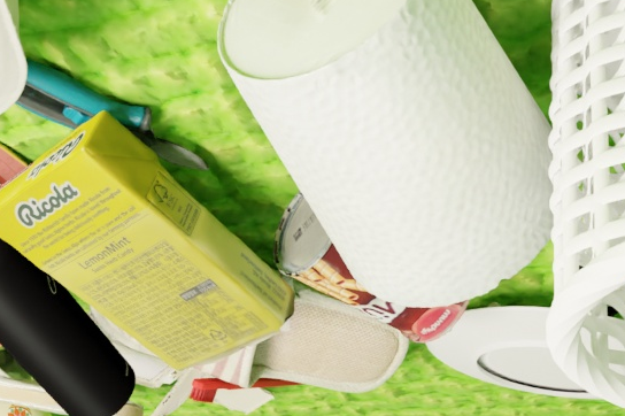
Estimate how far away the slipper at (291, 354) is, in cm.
79.5
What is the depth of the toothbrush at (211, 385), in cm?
87.6
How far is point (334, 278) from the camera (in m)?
0.668
